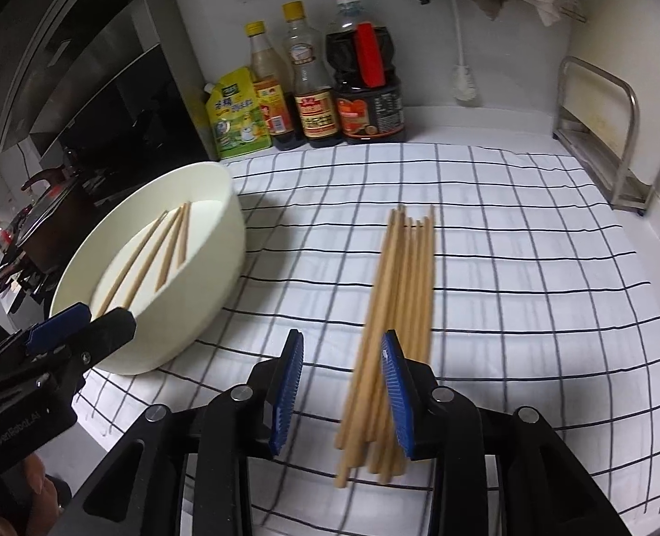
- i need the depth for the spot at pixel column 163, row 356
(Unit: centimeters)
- About 21.3 centimeters.
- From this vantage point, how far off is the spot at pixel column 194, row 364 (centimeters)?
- About 22.5 centimeters.
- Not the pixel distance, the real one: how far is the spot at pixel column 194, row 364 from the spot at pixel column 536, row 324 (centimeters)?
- About 28.8 centimeters.
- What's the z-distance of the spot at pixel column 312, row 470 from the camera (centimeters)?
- About 15.2 centimeters.
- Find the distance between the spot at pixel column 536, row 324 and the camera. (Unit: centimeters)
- About 17.9 centimeters.
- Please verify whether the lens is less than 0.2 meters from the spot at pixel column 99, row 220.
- No.
